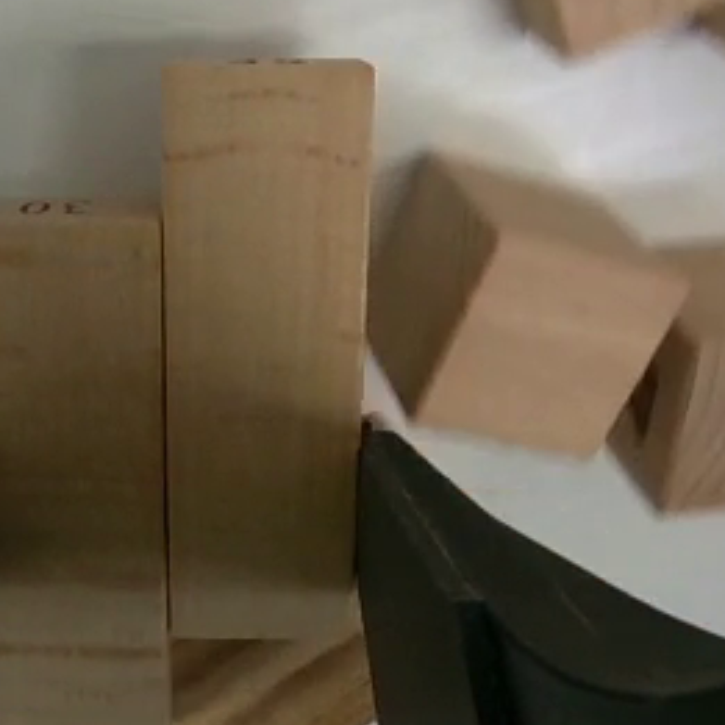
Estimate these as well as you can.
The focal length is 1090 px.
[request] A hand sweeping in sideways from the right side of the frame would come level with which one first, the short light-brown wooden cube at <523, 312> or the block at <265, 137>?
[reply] the short light-brown wooden cube
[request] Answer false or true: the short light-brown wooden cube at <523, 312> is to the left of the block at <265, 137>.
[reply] false
